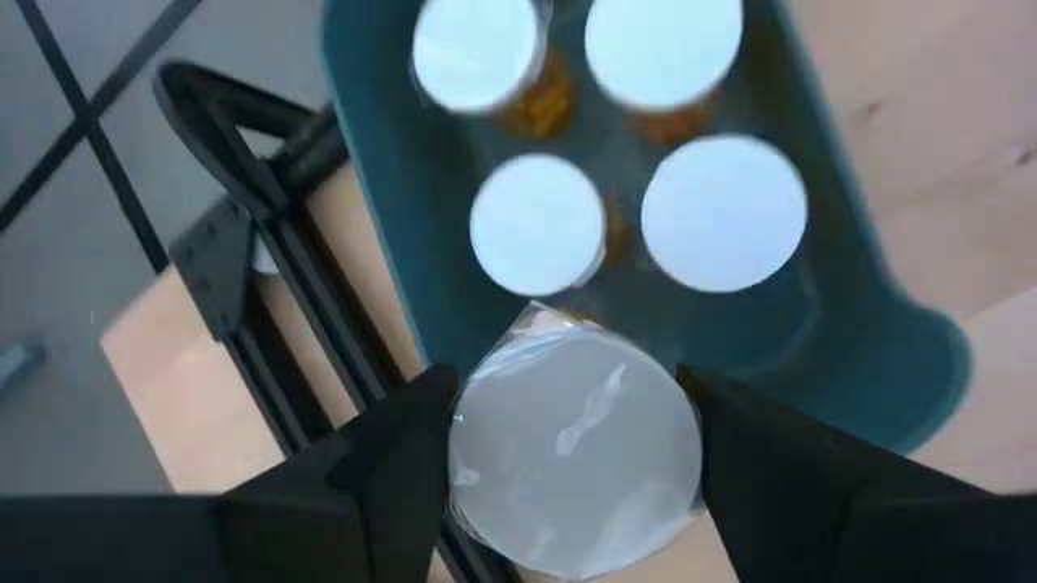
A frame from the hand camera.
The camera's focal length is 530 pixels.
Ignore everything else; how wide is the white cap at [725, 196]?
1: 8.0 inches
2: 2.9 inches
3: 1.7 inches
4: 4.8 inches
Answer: 3
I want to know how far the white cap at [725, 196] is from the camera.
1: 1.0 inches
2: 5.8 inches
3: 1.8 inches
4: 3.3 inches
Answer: 2
